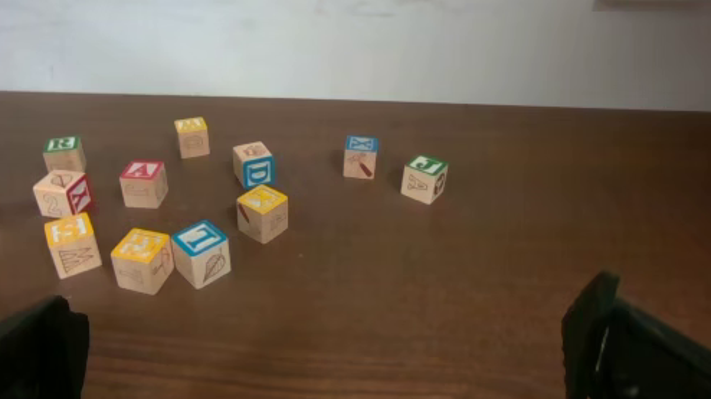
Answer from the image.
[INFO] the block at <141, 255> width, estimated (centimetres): 4.4
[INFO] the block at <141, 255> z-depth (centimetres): 32.0
